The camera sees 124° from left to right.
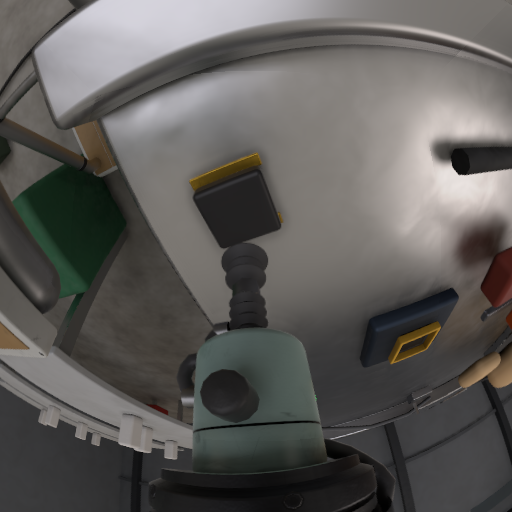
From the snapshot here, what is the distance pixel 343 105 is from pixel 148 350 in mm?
2298

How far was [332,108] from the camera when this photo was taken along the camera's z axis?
0.14 meters

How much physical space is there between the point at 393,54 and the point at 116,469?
6.58 m

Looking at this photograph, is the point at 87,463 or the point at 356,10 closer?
the point at 356,10

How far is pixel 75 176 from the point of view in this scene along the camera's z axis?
0.73 m

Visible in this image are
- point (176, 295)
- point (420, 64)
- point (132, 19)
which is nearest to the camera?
point (132, 19)

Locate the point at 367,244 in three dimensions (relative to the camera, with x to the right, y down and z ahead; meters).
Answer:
(0.114, -0.012, 0.223)

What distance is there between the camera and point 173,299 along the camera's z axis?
1.49 meters

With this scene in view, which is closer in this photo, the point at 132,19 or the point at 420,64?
the point at 132,19

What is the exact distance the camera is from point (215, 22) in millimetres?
70

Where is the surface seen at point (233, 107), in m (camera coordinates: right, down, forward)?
(-0.015, -0.102, 0.139)

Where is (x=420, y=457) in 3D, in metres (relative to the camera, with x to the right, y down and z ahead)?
(2.911, 3.565, 2.333)

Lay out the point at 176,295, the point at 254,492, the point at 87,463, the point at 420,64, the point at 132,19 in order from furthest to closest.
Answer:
the point at 87,463, the point at 176,295, the point at 420,64, the point at 132,19, the point at 254,492

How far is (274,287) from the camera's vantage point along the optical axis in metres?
0.25

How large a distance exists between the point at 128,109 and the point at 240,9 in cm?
10.6

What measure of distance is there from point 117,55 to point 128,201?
113.1cm

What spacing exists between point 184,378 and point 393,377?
69.8 cm

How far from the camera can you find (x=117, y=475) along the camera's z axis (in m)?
2.96

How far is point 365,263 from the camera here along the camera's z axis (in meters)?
0.24

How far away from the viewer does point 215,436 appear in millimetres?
46

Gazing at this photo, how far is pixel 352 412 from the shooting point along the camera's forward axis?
79.0 cm

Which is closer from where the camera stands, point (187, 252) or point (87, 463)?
point (187, 252)

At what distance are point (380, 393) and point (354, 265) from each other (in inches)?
27.44
